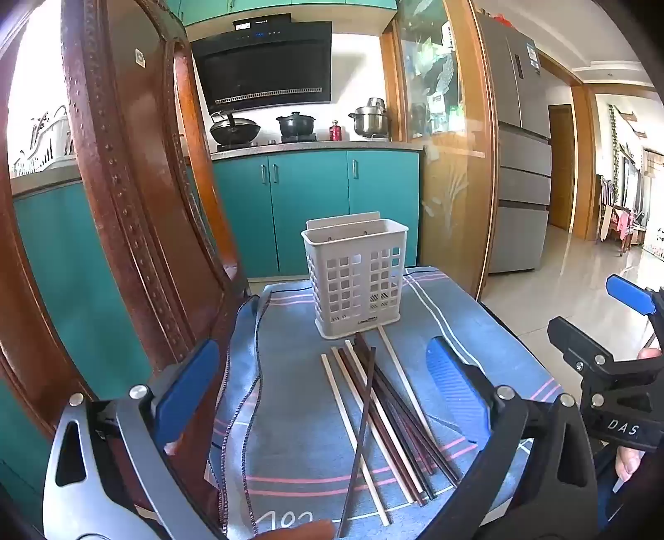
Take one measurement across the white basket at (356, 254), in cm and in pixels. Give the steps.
Physical span ≈ 18.2 cm
Opposite edges: (352, 214), (370, 328)
Span in pixels = √((370 − 352)² + (328 − 214)²) = 115 px
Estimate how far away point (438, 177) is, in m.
1.170
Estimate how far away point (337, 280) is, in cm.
34.3
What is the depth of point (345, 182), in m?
1.320
